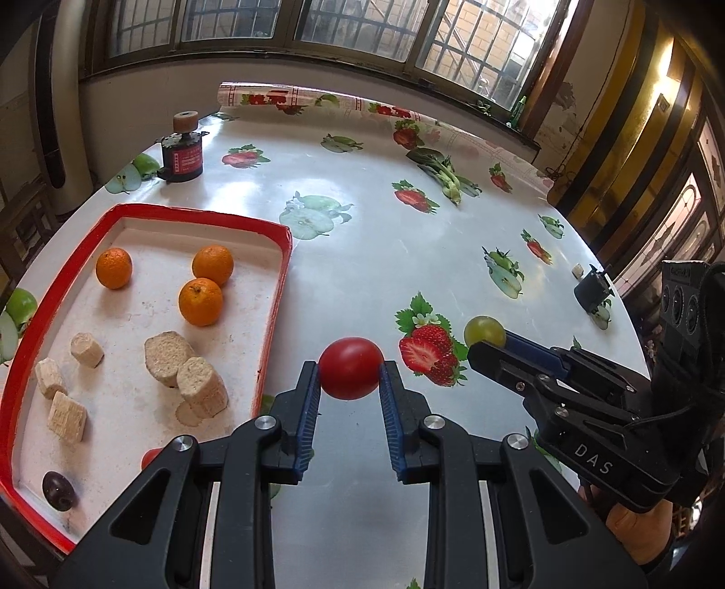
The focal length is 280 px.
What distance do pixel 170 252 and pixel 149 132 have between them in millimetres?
1638

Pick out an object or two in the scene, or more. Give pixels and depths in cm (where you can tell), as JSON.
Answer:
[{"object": "dark plum", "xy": [59, 490]}, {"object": "red tomato", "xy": [351, 368], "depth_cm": 12.0}, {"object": "table", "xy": [408, 254], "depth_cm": 30.7}, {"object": "red-rimmed tray", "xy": [277, 290]}]

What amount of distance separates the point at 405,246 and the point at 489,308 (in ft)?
0.400

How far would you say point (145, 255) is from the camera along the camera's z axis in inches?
8.42

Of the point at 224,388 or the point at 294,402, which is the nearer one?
the point at 294,402

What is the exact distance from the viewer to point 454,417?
0.199 m

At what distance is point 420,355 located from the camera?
229 millimetres

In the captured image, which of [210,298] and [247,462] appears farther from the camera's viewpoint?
[210,298]

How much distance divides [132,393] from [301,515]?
138 millimetres

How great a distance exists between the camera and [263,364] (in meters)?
0.161

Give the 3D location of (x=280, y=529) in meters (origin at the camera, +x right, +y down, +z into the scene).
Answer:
(-0.041, 0.141, 0.122)

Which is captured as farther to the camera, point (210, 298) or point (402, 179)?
point (402, 179)

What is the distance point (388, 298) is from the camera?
26.0 centimetres

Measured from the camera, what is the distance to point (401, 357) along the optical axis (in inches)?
8.77

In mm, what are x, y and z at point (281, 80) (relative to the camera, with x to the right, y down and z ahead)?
(-314, -1017, 995)

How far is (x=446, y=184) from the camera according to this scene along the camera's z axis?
1.458ft

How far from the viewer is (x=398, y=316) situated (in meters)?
0.249

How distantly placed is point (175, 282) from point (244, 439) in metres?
0.188
